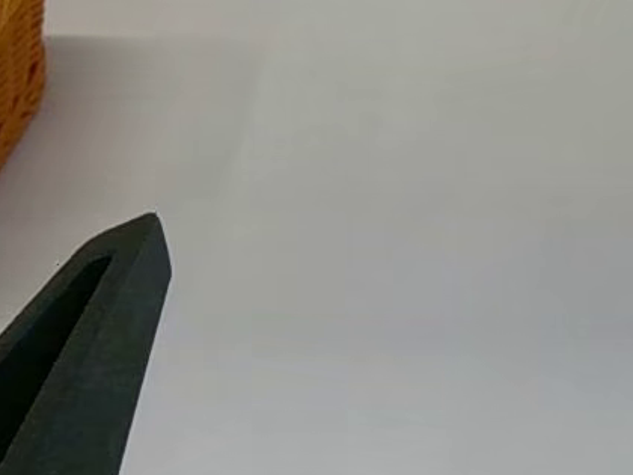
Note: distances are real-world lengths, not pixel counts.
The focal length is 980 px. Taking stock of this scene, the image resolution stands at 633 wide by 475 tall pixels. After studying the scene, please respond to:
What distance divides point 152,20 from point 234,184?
15.2 cm

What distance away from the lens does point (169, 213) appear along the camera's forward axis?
1.412 feet

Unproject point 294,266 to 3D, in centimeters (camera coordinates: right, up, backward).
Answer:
(-0.7, -1.2, -39.8)

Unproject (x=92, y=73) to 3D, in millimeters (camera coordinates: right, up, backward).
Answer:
(-110, 82, -515)

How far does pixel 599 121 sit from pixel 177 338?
0.698ft

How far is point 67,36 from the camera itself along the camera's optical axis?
0.544m

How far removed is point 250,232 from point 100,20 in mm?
200

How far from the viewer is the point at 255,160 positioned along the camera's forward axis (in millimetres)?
449

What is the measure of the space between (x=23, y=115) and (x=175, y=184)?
0.090 metres

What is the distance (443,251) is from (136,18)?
247mm

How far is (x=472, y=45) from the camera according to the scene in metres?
0.494

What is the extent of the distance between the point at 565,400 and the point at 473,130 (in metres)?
0.157

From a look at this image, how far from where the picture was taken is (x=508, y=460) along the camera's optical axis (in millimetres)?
317

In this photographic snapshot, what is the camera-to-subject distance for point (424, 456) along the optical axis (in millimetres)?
324

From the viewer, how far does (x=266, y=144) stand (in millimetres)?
457

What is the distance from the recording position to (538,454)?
317mm

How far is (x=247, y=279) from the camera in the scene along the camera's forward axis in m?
0.396

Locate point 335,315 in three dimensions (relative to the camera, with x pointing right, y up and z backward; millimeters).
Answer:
(8, -30, -374)
